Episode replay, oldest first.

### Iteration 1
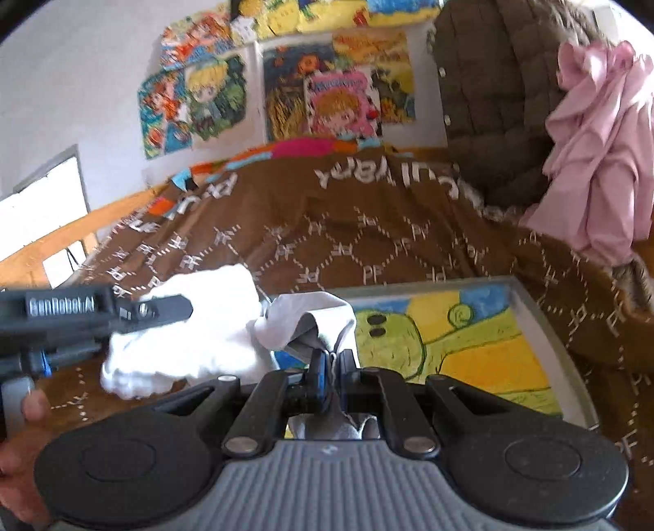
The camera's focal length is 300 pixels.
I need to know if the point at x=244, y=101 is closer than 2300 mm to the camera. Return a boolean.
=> true

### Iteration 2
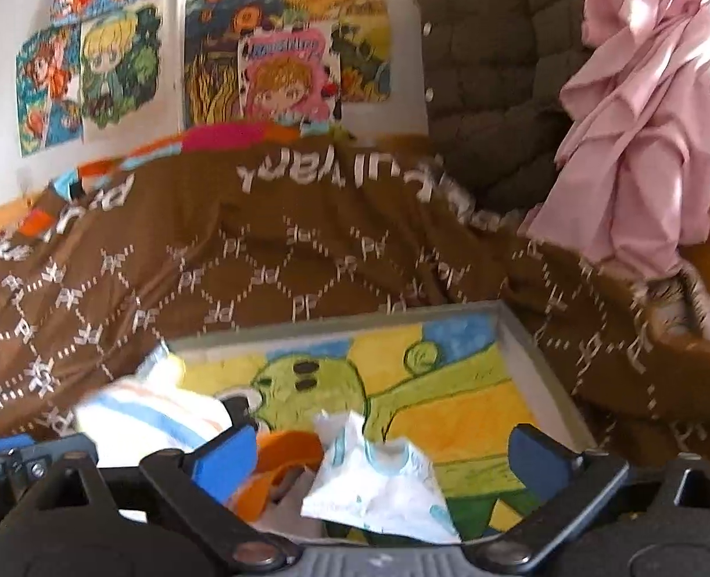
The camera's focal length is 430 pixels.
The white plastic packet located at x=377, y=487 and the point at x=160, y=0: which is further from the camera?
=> It would be the point at x=160, y=0.
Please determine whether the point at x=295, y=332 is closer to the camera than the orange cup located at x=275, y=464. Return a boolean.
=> false
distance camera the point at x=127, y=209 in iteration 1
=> Looks like 751 mm.
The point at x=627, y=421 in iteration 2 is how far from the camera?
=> The camera is 232 mm from the point at x=627, y=421 in iteration 2.
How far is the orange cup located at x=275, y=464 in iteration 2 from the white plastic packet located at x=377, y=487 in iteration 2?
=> Roughly 70 mm in a straight line.
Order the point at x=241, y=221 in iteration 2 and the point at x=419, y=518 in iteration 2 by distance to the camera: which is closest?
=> The point at x=419, y=518 in iteration 2, it seems.
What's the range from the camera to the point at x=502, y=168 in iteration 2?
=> Maybe 640 mm.
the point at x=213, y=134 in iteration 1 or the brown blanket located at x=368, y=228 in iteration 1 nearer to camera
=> The brown blanket located at x=368, y=228 in iteration 1 is closest.
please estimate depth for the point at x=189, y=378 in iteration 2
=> About 404 mm.
